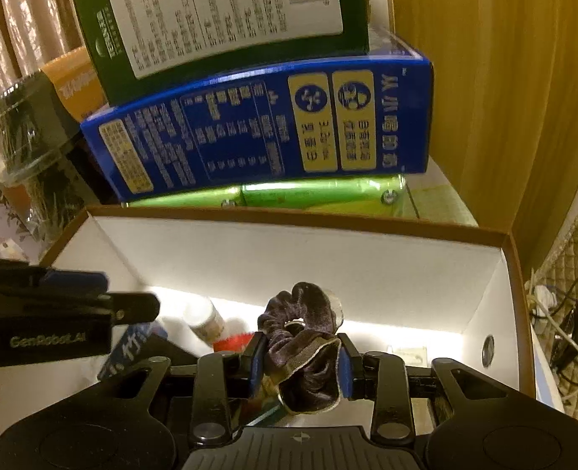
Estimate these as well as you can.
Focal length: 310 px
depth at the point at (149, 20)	16.4 cm
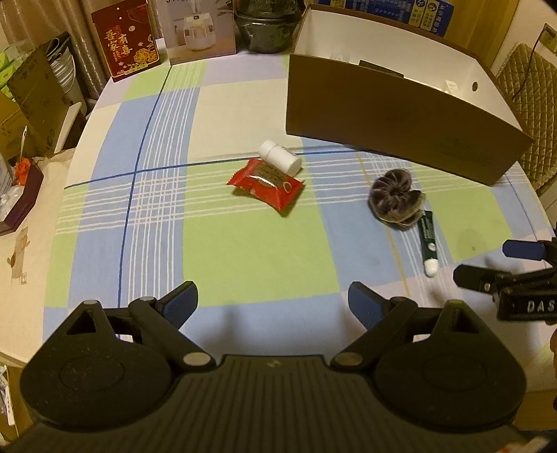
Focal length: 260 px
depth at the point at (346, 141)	31.3 cm
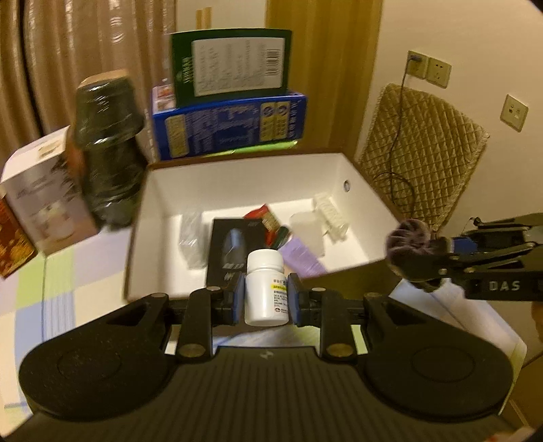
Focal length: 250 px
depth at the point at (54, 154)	27.5 cm
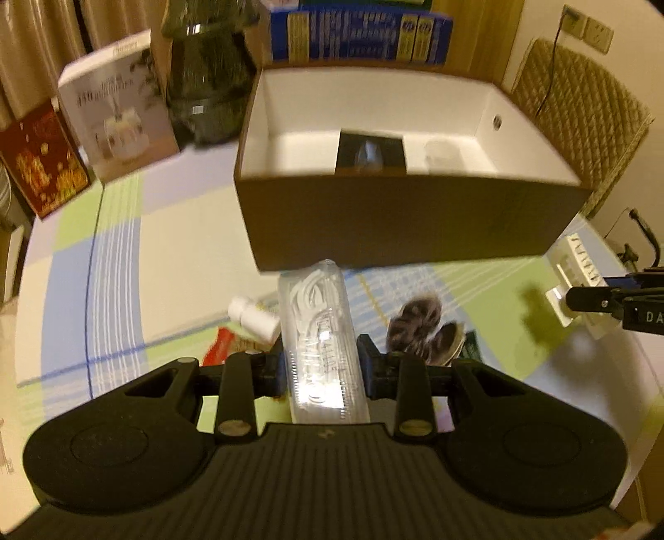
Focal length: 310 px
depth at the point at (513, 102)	32.5 cm
